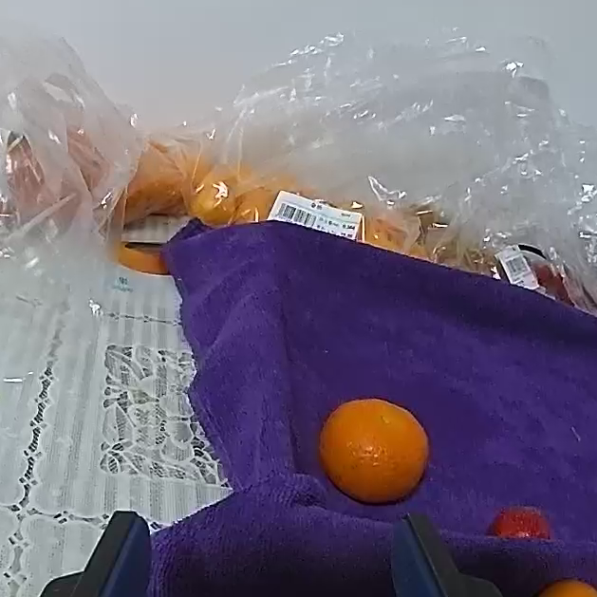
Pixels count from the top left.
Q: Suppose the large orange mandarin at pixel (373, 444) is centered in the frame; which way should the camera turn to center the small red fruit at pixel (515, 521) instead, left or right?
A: right
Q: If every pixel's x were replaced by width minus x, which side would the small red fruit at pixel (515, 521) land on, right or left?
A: left
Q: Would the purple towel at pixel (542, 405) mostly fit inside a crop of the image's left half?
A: no
